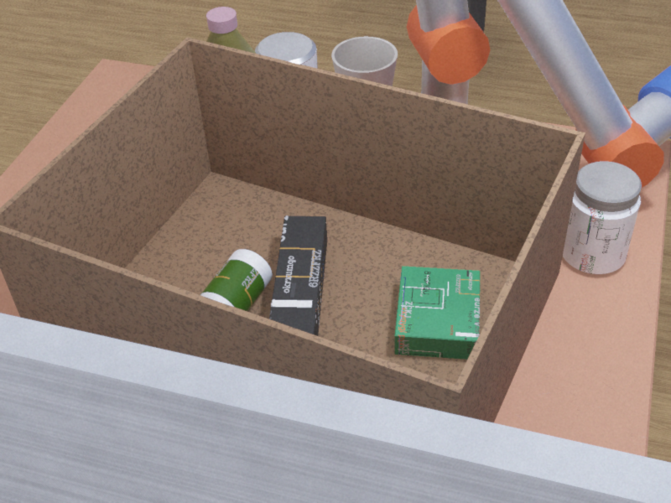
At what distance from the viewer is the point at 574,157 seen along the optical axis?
76.3 cm

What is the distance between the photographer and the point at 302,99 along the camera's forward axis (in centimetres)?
89.7

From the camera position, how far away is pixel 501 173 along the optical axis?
0.85m

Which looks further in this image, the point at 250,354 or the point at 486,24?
the point at 486,24

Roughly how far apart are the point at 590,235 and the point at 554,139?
0.379 feet

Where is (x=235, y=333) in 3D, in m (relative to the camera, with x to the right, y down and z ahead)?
(-0.072, 0.059, 0.668)

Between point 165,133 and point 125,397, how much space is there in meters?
0.56

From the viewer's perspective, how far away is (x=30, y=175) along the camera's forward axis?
104.3 cm

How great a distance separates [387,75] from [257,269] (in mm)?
304

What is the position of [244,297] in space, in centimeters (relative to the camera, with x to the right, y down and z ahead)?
(-8.3, 4.2, 84.7)

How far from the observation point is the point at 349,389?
649 millimetres

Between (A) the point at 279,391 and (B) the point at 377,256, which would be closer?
(A) the point at 279,391

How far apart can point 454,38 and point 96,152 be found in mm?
350

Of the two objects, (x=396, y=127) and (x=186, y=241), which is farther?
(x=186, y=241)

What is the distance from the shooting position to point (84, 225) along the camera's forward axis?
2.770 ft

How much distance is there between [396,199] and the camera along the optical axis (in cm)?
93.0

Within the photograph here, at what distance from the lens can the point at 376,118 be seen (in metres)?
0.87
